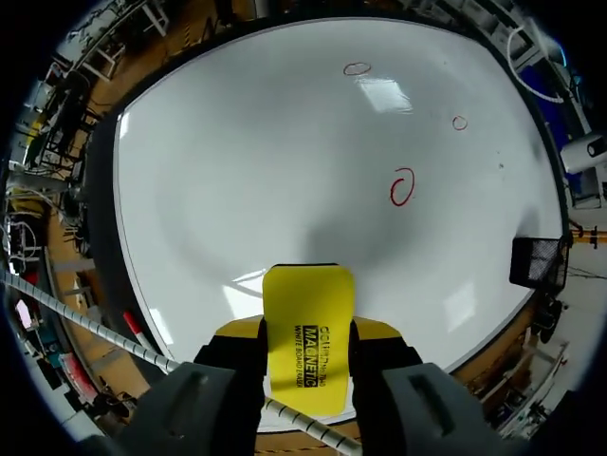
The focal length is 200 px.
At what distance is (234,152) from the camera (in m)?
0.19

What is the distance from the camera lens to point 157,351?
187mm

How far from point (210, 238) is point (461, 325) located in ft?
1.06

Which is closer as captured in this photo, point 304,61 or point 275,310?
point 275,310

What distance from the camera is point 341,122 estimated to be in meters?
0.18

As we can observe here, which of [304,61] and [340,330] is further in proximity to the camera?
[304,61]

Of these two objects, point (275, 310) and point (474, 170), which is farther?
point (474, 170)

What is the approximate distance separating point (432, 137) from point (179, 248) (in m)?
0.32

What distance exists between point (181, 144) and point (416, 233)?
0.28 m

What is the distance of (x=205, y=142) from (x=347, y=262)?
201 millimetres

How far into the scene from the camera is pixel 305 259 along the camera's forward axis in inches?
7.35

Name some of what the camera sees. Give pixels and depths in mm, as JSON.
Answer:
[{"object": "eraser", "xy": [308, 332], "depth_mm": 93}]

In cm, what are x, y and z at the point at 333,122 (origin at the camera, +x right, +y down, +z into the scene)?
(2.6, -11.5, 18.5)

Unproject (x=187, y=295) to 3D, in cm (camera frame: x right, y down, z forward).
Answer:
(-13.7, 7.2, 18.8)

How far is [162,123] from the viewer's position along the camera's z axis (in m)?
0.19

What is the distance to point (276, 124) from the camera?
0.19m

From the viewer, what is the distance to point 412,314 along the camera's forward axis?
0.608 feet

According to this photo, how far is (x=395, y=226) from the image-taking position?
18.5 centimetres
